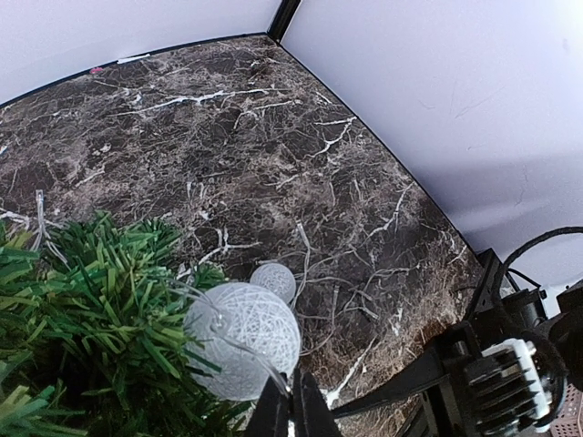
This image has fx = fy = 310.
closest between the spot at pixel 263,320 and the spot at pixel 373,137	The spot at pixel 263,320
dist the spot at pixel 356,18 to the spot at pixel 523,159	442 millimetres
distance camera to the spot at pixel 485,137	498 millimetres
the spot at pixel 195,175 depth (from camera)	395 millimetres
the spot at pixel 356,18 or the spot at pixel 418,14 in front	The spot at pixel 418,14
